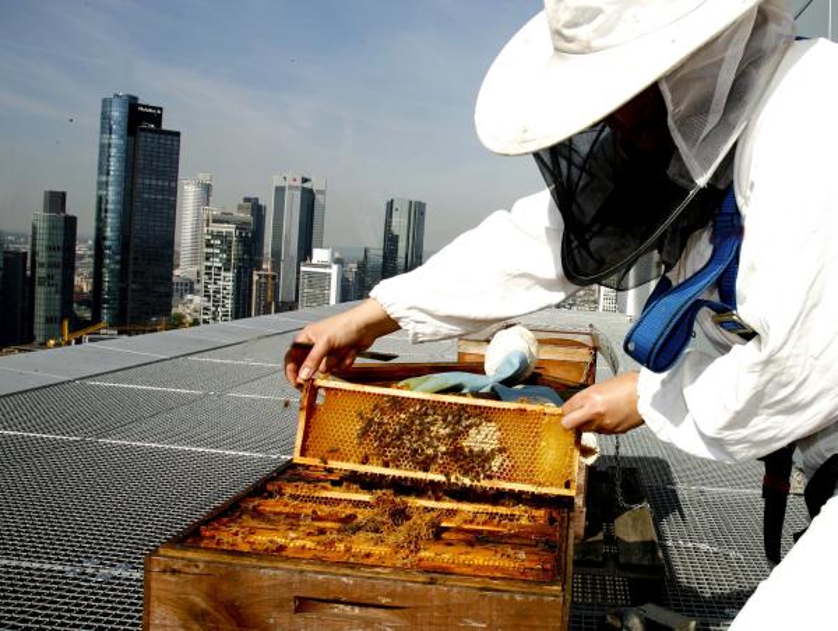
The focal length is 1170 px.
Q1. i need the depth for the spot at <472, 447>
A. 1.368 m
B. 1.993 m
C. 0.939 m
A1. B.

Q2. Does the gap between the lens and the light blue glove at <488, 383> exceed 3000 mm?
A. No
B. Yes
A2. A.

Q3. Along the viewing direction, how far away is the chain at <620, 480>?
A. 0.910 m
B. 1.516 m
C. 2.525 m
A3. C.

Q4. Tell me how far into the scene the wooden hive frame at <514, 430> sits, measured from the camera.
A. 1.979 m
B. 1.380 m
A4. A.

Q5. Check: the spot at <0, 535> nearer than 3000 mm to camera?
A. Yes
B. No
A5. A.

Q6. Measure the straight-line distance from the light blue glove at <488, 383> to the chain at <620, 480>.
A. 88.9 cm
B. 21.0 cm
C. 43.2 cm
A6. C.

